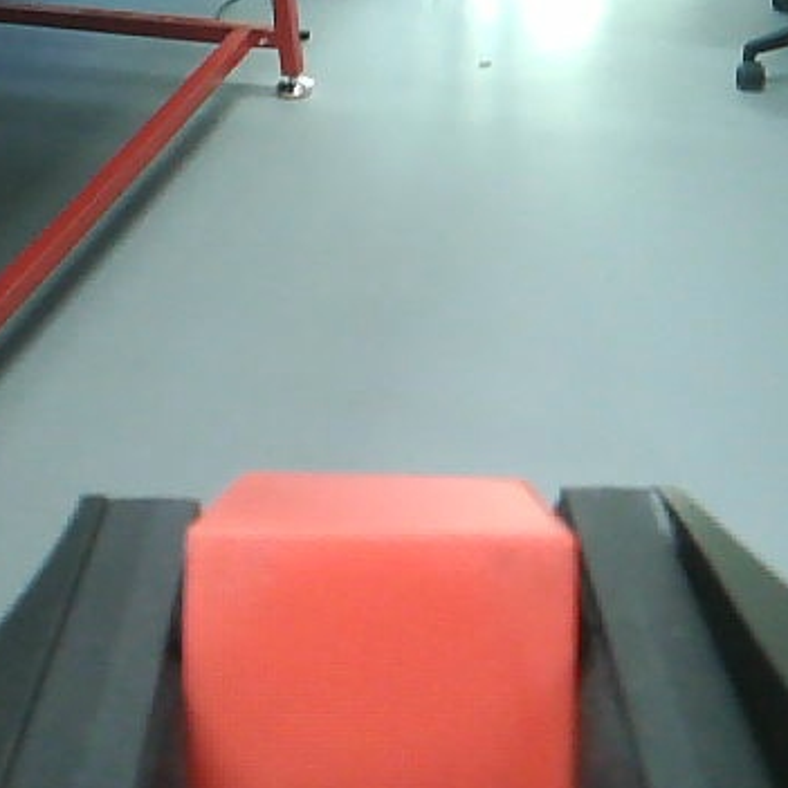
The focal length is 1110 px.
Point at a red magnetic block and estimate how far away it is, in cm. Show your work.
Position in the image: (378, 625)
Edges: (185, 656), (575, 656)
Apparent span = 575 − 185 = 390 px
True span ≈ 3.2 cm
Depth = focal length × true span / apparent span = 1110 × 3.2 / 390 = 9.1 cm
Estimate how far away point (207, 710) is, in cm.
9.1
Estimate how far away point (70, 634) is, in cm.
8.9
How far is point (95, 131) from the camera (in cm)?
227.6
